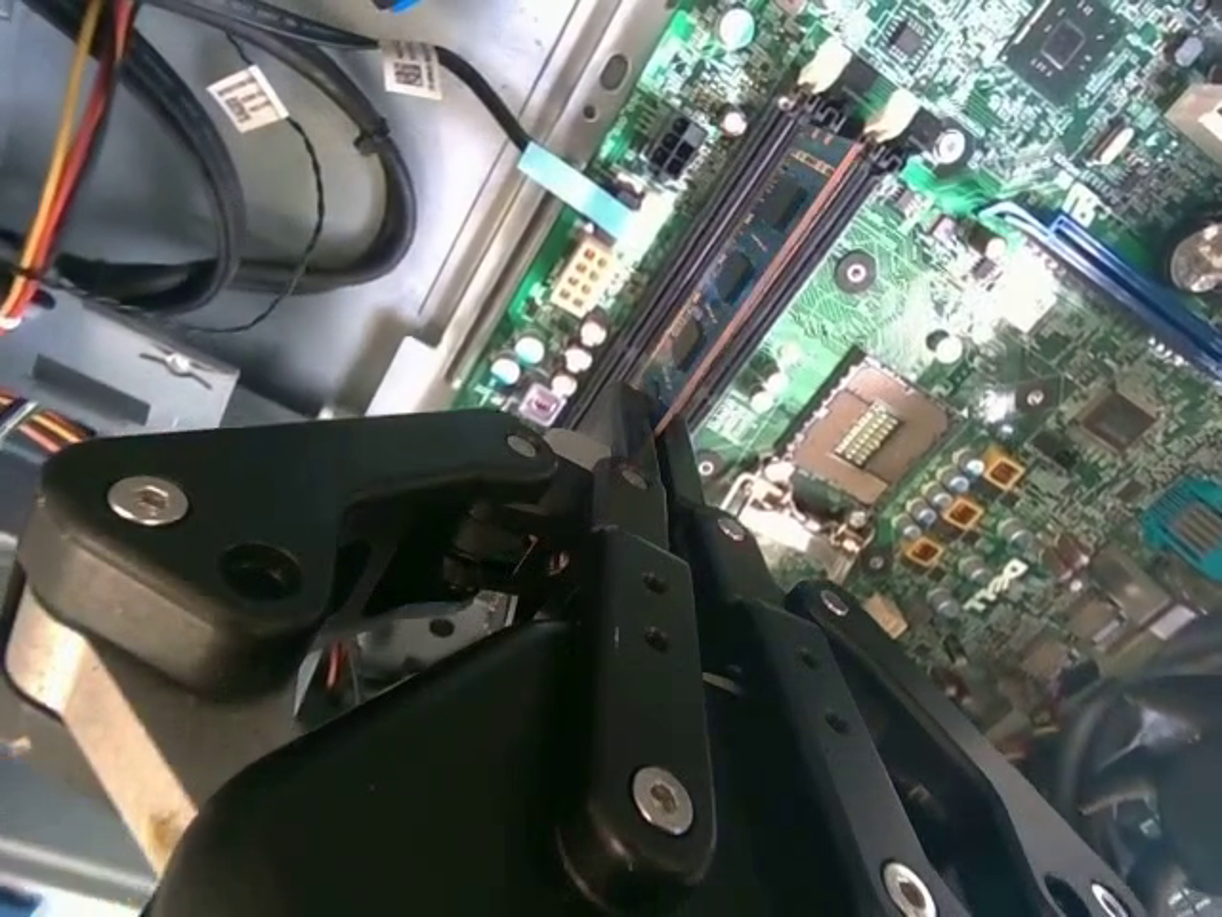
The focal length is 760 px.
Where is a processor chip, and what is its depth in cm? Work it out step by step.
Position in the image: (875, 425)
Edges: (832, 484), (908, 386)
Span in pixels = sqrt((908 - 832)^2 + (484 - 386)^2) = 124 px
Actual span ≈ 3.9 cm
Distance = focal length * actual span / span in pixels = 760 * 3.9 / 124 = 23.9 cm
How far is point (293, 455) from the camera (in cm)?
8.5
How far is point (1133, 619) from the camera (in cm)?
25.0
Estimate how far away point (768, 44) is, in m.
0.18
